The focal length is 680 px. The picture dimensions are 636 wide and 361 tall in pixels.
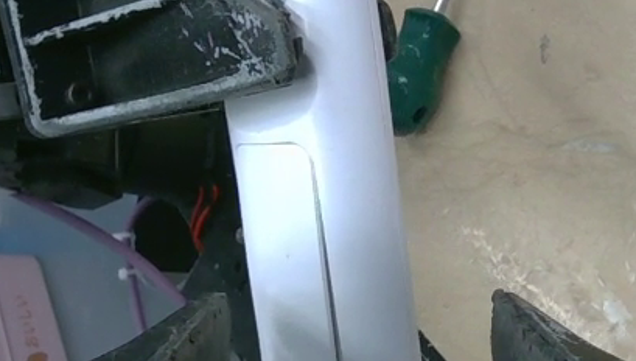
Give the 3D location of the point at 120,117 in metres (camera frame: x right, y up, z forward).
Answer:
(-0.046, 0.015, 0.163)

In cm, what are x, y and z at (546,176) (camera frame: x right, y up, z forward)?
(10.0, 0.2, 28.8)

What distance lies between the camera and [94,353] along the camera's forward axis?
1.770 ft

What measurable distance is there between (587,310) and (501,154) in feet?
0.260

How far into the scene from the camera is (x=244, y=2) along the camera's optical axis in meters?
0.134

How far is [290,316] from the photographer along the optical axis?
15.3cm

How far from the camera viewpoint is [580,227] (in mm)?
274

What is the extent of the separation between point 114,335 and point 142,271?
0.063 metres

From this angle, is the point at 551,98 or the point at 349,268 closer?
the point at 349,268

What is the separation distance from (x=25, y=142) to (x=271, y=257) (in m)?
0.240

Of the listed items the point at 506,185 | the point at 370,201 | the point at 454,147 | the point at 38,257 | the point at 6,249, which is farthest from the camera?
the point at 6,249

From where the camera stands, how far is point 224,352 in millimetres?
139

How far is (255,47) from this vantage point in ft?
0.441

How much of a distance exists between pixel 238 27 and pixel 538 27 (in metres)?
0.203

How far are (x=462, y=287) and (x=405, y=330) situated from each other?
6.64 inches

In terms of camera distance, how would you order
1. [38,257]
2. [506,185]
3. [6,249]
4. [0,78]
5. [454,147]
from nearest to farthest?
[0,78], [506,185], [454,147], [38,257], [6,249]

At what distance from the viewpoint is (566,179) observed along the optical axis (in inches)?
11.07

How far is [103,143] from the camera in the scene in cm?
37.0

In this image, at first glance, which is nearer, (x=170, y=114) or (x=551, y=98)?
(x=170, y=114)

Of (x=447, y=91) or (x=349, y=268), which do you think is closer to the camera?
(x=349, y=268)

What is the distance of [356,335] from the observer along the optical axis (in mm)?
146

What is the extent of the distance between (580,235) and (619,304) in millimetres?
32

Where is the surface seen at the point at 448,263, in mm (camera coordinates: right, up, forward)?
(62, -40, 318)
